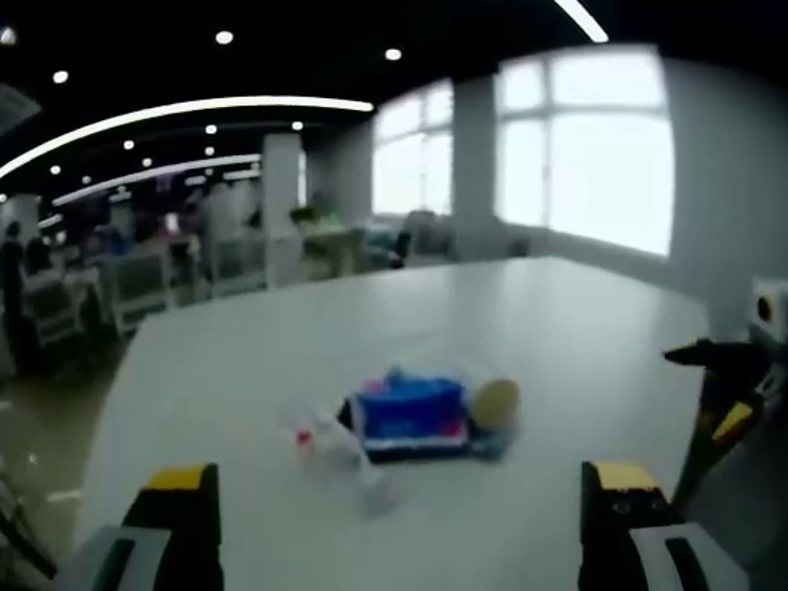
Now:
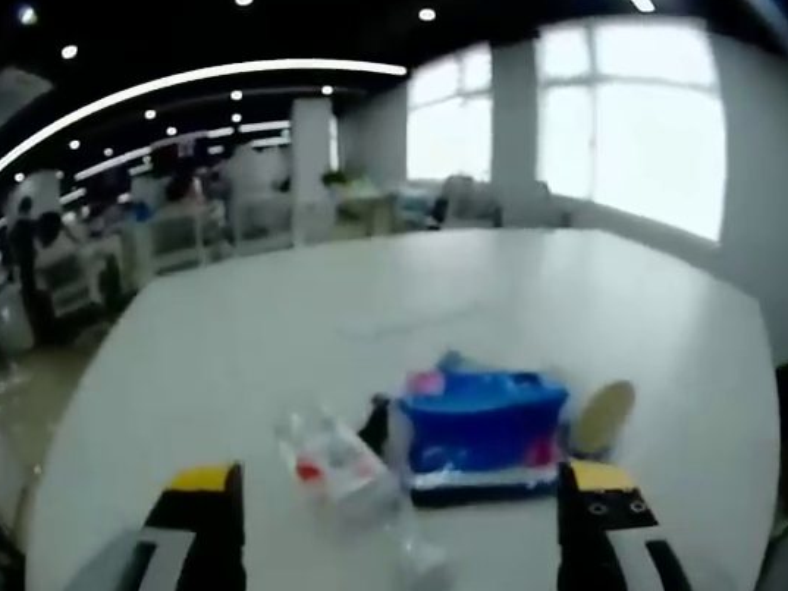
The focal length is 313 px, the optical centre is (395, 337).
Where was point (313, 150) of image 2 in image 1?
[282, 184]
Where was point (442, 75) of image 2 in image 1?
[406, 111]
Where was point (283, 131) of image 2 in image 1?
[254, 164]
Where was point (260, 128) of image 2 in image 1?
[232, 161]
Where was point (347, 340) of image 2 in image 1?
[322, 364]
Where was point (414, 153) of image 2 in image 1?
[379, 188]
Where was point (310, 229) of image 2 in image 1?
[281, 265]
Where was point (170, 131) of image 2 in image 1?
[146, 162]
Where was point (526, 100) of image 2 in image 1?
[484, 134]
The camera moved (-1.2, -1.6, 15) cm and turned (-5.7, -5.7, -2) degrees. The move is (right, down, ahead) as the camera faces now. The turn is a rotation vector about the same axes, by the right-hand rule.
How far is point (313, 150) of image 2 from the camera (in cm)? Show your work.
In image 1: (282, 184)
Lens distortion: too large to triangulate
Depth by eye ≈ 460.0 cm
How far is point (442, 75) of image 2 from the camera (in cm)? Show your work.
In image 1: (406, 111)
Lens distortion: too large to triangulate
Depth by eye ≈ 294.3 cm
